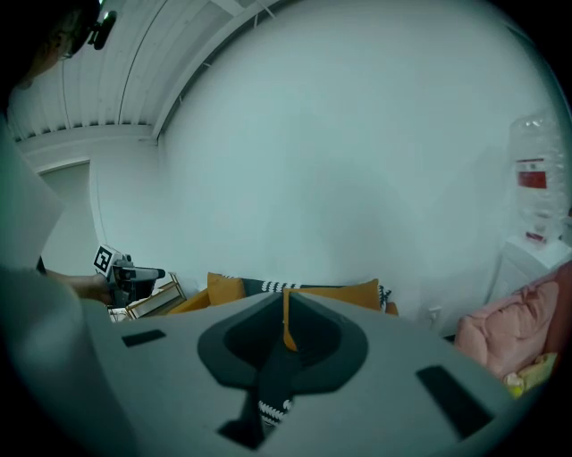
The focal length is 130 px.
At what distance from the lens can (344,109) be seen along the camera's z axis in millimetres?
457

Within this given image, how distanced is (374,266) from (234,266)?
1.017 metres

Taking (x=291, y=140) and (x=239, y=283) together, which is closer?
(x=291, y=140)

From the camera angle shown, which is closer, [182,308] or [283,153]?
[283,153]

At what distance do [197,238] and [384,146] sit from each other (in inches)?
65.07

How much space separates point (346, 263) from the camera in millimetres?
649

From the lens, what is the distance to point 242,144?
75.2cm

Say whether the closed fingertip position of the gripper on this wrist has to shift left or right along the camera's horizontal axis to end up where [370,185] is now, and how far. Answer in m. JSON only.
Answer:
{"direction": "right", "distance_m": 0.363}

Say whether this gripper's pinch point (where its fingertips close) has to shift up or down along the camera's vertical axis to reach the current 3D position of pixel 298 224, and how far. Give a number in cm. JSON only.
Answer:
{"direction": "up", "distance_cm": 6.6}

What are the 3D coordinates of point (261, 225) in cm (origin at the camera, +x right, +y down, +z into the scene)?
(-15.9, -0.9, 83.6)

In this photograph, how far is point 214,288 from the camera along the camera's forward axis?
1041 millimetres

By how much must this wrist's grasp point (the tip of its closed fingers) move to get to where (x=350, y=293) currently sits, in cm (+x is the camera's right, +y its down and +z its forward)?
(30.6, 25.8, 45.4)

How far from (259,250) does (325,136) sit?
0.769m

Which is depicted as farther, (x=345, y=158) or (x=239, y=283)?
(x=239, y=283)

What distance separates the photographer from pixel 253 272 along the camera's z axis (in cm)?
99.1

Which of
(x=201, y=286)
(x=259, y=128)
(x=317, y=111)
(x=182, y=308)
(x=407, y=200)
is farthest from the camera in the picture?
(x=201, y=286)

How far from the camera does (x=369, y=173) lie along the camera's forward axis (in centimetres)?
49.7

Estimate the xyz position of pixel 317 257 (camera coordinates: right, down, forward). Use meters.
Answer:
(0.169, 0.167, 0.715)

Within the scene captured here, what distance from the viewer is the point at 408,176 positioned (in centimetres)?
42.1

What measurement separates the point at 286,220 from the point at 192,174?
1059 millimetres

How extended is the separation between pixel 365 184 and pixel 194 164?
1360 millimetres

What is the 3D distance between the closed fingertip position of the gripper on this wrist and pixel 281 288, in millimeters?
835

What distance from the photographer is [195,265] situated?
1484 millimetres

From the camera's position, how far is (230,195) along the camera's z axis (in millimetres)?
904

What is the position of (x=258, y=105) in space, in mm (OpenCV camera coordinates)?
(-166, -721, 635)

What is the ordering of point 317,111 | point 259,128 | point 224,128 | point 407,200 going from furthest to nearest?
point 224,128 → point 259,128 → point 317,111 → point 407,200

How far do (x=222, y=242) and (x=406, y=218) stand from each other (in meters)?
1.229
